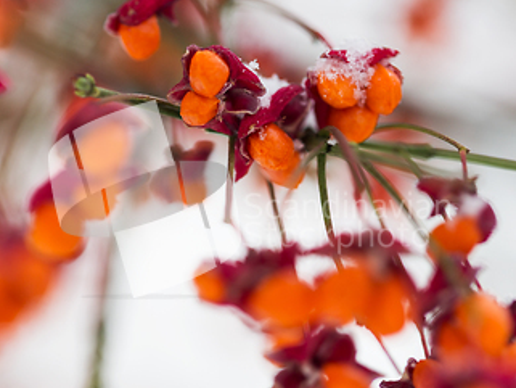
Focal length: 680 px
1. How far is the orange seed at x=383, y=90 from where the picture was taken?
10.2 centimeters
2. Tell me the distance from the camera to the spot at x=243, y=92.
10.2 centimeters
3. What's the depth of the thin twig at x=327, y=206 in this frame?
10.4 centimeters
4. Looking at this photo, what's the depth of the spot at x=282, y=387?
11.4 centimeters
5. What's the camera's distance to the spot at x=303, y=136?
10.5 centimeters
